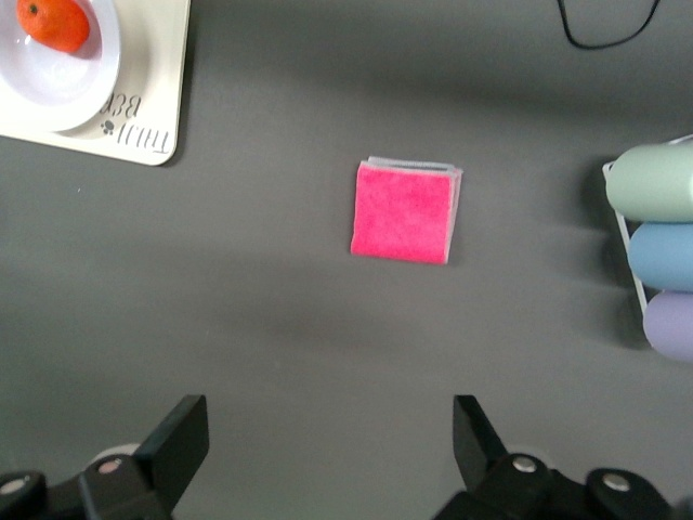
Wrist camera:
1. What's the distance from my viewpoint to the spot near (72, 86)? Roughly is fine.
About 22 inches.
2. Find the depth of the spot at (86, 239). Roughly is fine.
About 24 inches.
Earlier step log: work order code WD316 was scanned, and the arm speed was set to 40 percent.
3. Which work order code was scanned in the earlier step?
WD316
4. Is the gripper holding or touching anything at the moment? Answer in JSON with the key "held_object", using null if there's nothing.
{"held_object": null}
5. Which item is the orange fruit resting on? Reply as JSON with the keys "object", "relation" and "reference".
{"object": "orange fruit", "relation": "on", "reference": "white dish"}
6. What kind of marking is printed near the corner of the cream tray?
It has dark lettering and a small paw print near its corner.
